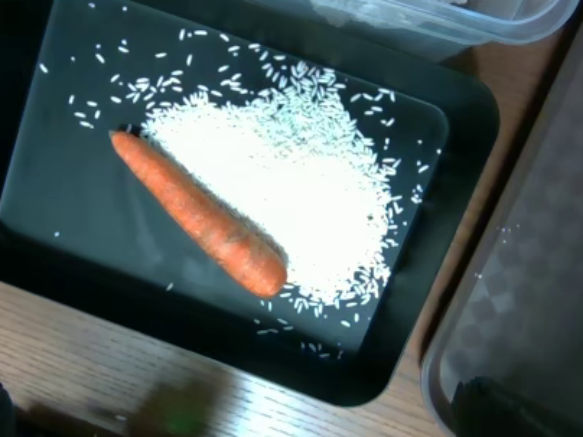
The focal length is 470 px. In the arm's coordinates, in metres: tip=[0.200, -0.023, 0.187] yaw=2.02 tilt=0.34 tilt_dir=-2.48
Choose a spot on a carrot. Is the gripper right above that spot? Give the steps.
Carrot: pixel (228, 240)
Going straight down, the gripper lands at: (250, 260)
Error right in the picture ~ -0.013 m
Error up in the picture ~ 0.011 m
Picture right, in the arm's axes = (cos(yaw), sin(yaw)) = (cos(2.02), sin(2.02)) = (-0.434, 0.901)
Picture up, in the arm's axes = (-sin(yaw), cos(yaw)) = (-0.901, -0.434)
Move = error right * picture right + error up * picture up = -0.013 * (-0.434, 0.901) + 0.011 * (-0.901, -0.434) = (-0.004, -0.016) m
New position = tip + move = (0.200, -0.023) + (-0.004, -0.016) = (0.196, -0.039) m
Length of the move = sqrt((-0.004)**2 + (-0.016)**2) = 0.016 m
Lined up (within 0.02 m)? 0.016 < 0.02, so yes
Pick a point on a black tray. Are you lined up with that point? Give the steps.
Black tray: pixel (55, 232)
Going straight down, the gripper lands at: (250, 260)
Error right in the picture ~ -0.127 m
Error up in the picture ~ 0.010 m
Picture right, in the arm's axes = (cos(yaw), sin(yaw)) = (cos(2.02), sin(2.02)) = (-0.434, 0.901)
Picture up, in the arm's axes = (-sin(yaw), cos(yaw)) = (-0.901, -0.434)
Move = error right * picture right + error up * picture up = -0.127 * (-0.434, 0.901) + 0.010 * (-0.901, -0.434) = (0.046, -0.119) m
New position = tip + move = (0.200, -0.023) + (0.046, -0.119) = (0.246, -0.142) m
Length of the move = sqrt(0.046**2 + (-0.119)**2) = 0.128 m
Lined up (within 0.02 m)? 0.128 >= 0.02, so no
